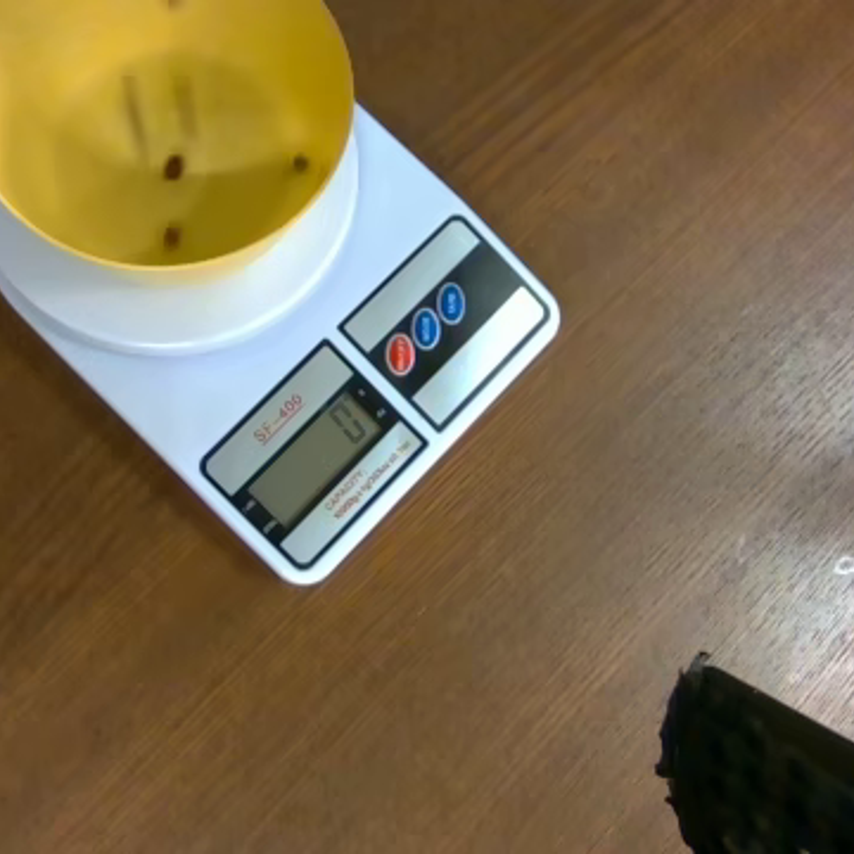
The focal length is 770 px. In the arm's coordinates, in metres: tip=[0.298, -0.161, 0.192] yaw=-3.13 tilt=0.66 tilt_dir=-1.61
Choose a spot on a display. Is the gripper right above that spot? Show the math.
Display: at (333, 440)
Where the gripper would land: (297, 621)
Gap right in the picture ≈ 0.012 m
Gap up in the picture ≈ 0.067 m
Picture right, in the arm's axes = (cos(yaw), sin(yaw)) = (cos(-3.13), sin(-3.13)) = (-1.000, -0.012)
Picture up, in the arm's axes = (-sin(yaw), cos(yaw)) = (0.012, -1.000)
Move = gap right × picture right + gap up × picture up = 0.012 × (-1.000, -0.012) + 0.067 × (0.012, -1.000) = (-0.011, -0.067) m
Target = tip + move = (0.298, -0.161) + (-0.011, -0.067) = (0.287, -0.228) m
Distance to move = √((-0.011)² + (-0.067)²) = 0.068 m
Lined up (within 0.02 m)? 0.068 ≥ 0.02, so no
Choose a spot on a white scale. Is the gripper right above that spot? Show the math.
White scale: at (302, 375)
Where the gripper would land: (297, 621)
Gap right in the picture ≈ 0.000 m
Gap up in the picture ≈ 0.090 m
Picture right, in the arm's axes = (cos(yaw), sin(yaw)) = (cos(-3.13), sin(-3.13)) = (-1.000, -0.012)
Picture up, in the arm's axes = (-sin(yaw), cos(yaw)) = (0.012, -1.000)
Move = gap right × picture right + gap up × picture up = 0.000 × (-1.000, -0.012) + 0.090 × (0.012, -1.000) = (0.001, -0.090) m
Target = tip + move = (0.298, -0.161) + (0.001, -0.090) = (0.299, -0.251) m
Distance to move = √(0.001² + (-0.090)²) = 0.090 m
Lined up (within 0.02 m)? 0.090 ≥ 0.02, so no
